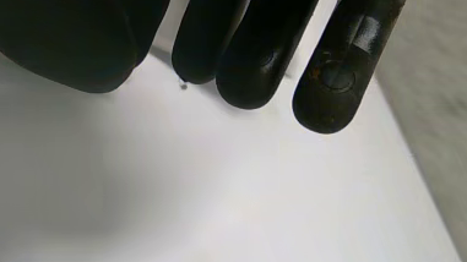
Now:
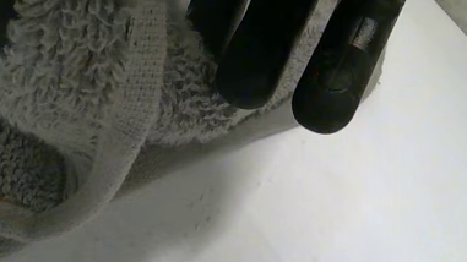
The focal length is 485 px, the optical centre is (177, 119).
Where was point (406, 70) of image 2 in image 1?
[335, 182]
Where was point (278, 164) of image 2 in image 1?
[150, 233]
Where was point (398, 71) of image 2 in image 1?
[326, 181]
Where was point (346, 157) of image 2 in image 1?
[228, 247]
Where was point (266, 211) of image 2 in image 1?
out of view
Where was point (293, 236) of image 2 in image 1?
out of view
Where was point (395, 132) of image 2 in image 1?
[294, 238]
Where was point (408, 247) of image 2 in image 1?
out of view
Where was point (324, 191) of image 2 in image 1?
out of view
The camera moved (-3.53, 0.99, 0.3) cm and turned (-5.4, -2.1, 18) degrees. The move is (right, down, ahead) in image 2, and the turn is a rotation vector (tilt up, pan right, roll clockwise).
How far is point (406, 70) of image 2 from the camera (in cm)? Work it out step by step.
Same point in image 1: (335, 182)
Lens distortion: small
Corrected for the turn = (335, 182) rotated by (5.4, 2.1, -18) degrees = (359, 82)
Parallax in x = 359 - 406 = -47 px
Pixels from centre = 359 - 177 = 182 px
Depth = (focal length * move right - pixels from centre * move ahead) / parallax = (485 * (-3.53) - 182 * 0.3) / (-47) = (-1712.05 - 54.6) / (-47) = -1766.65 / (-47) = 37.6 cm
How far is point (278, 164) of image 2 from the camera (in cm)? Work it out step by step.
Same point in image 1: (150, 233)
Lens distortion: small
Corrected for the turn = (150, 233) rotated by (5.4, 2.1, -18) degrees = (197, 186)
Parallax in x = 197 - 278 = -81 px
Pixels from centre = 197 - 177 = 20 px
Depth = (focal length * move right - pixels from centre * move ahead) / parallax = (485 * (-3.53) - 20 * 0.3) / (-81) = (-1712.05 - 6) / (-81) = -1718.05 / (-81) = 21.2 cm
